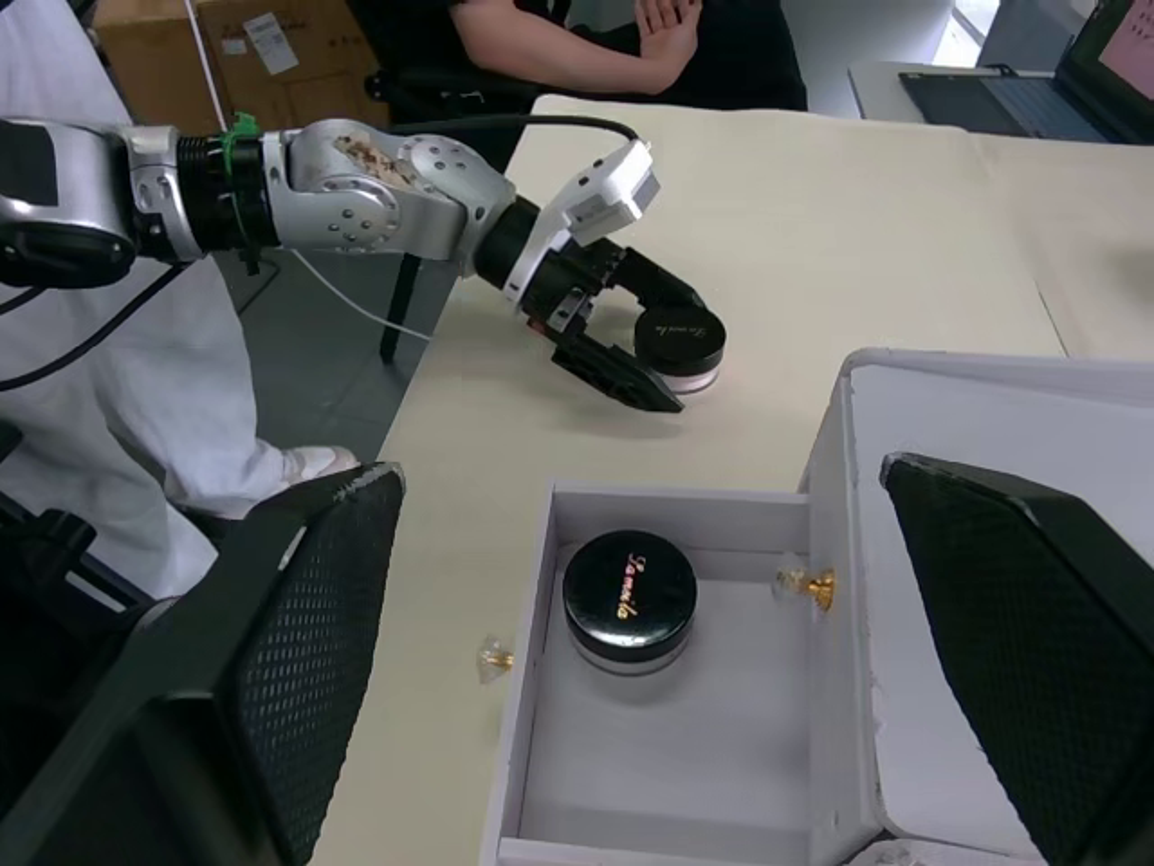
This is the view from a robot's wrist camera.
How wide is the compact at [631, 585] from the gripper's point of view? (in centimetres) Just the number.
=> 5.1
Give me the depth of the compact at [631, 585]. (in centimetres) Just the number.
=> 28.1
